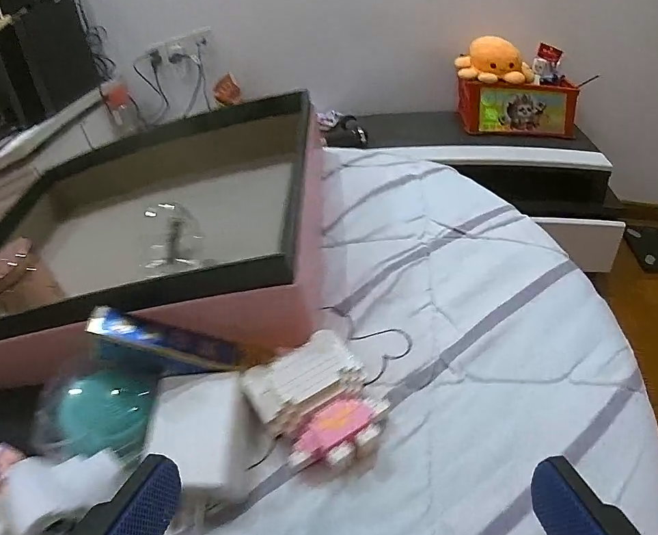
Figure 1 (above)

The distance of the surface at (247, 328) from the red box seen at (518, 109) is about 1124 mm.
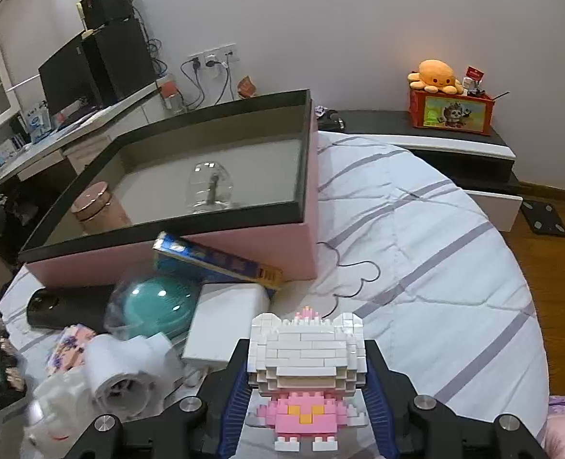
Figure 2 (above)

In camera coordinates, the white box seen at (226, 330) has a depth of 151 mm.
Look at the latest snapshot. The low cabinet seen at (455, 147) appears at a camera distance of 905 mm.
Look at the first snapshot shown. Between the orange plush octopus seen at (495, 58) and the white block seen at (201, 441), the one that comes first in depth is the white block.
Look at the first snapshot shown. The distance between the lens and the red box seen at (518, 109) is 1031 mm.
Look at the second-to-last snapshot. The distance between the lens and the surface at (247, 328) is 175 mm.
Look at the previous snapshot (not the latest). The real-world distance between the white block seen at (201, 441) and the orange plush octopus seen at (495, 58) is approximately 1141 mm.
